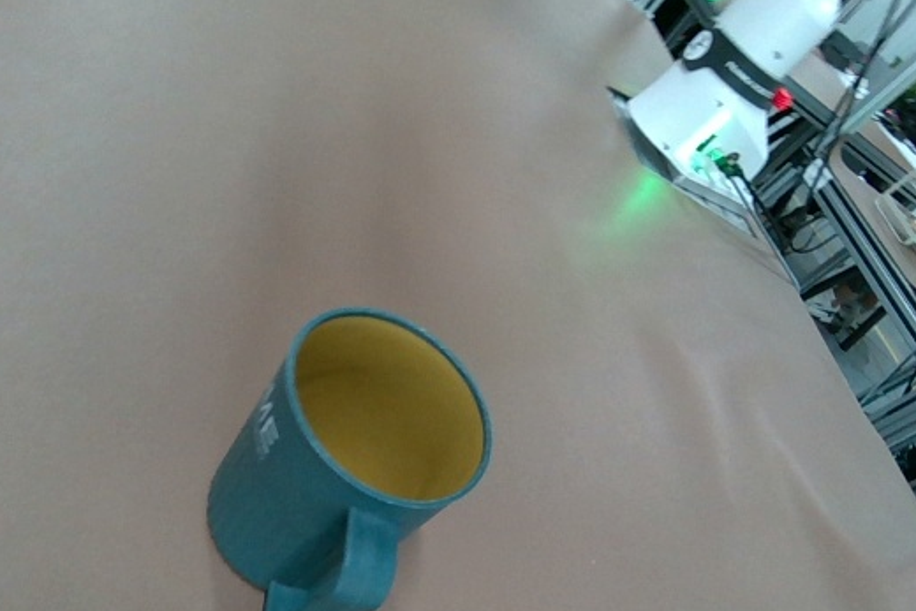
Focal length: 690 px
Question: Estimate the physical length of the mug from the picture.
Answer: Roughly 4.6 inches at its longest.

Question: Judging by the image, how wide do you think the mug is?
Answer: roughly 2.8 inches

